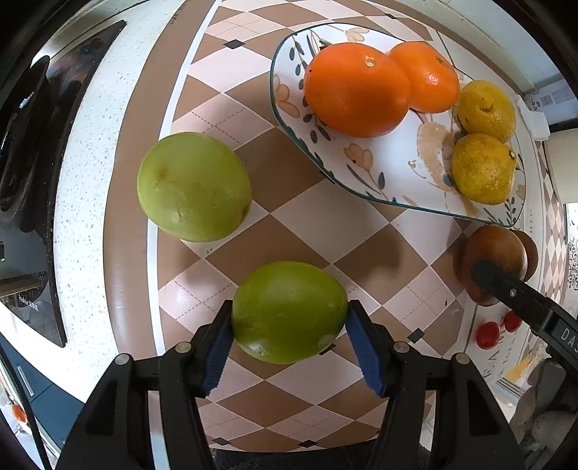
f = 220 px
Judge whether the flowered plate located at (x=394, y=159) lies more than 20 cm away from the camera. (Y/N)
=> N
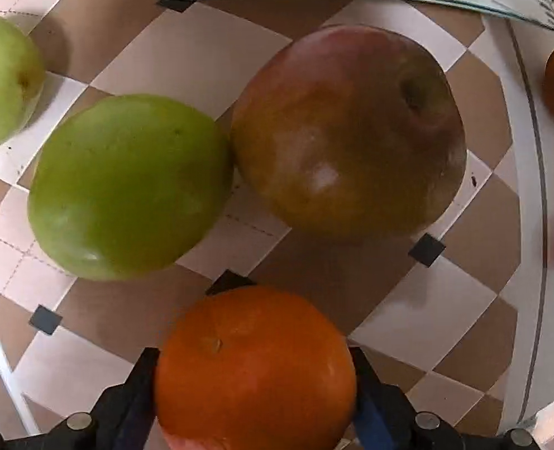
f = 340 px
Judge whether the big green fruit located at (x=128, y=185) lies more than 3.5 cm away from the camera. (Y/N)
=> Y
